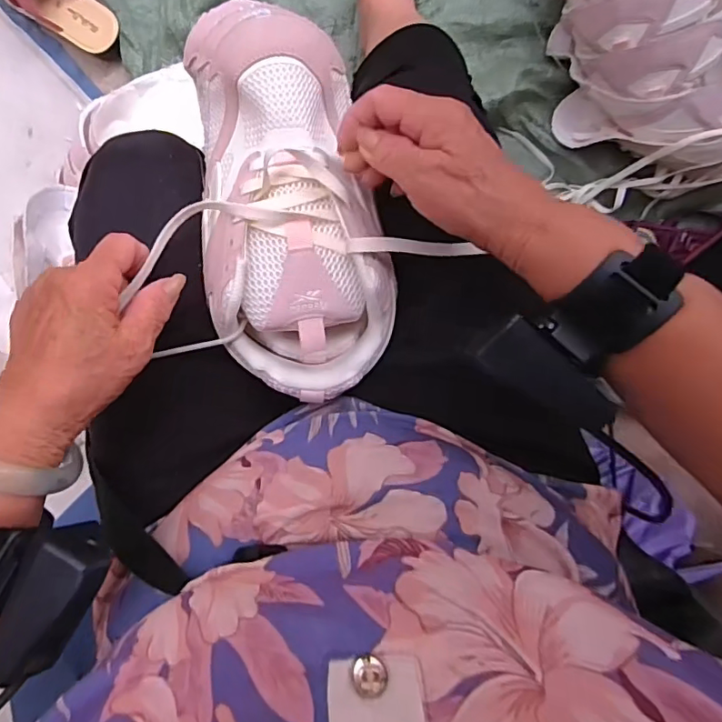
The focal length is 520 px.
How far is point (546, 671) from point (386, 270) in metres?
0.21

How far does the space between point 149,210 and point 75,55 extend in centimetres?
51.7

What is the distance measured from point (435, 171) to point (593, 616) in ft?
0.64

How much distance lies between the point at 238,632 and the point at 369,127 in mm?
252

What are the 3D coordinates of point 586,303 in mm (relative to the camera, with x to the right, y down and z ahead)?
(103, -31, 263)

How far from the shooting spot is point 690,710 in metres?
0.20

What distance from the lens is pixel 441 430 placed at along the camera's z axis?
362 millimetres

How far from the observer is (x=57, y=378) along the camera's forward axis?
233 mm

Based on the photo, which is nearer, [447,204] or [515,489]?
[447,204]

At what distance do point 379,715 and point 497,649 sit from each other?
48 mm

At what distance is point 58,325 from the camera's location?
0.791ft

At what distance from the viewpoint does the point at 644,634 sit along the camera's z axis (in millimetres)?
228

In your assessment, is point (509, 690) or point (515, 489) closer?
point (509, 690)

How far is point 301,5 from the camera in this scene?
0.63 meters

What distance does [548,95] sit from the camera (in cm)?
67.5

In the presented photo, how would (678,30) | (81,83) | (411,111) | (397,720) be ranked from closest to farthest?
1. (397,720)
2. (411,111)
3. (678,30)
4. (81,83)

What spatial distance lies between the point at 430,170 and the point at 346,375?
0.452 feet

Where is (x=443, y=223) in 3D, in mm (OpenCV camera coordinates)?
(41, -75, 275)

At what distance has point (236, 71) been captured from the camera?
11.40 inches

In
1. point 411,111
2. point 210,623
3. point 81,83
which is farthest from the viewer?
point 81,83

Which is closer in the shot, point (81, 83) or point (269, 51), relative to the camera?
point (269, 51)

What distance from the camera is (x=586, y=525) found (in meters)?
0.38

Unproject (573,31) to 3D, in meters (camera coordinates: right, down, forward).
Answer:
(0.249, -0.399, 0.617)
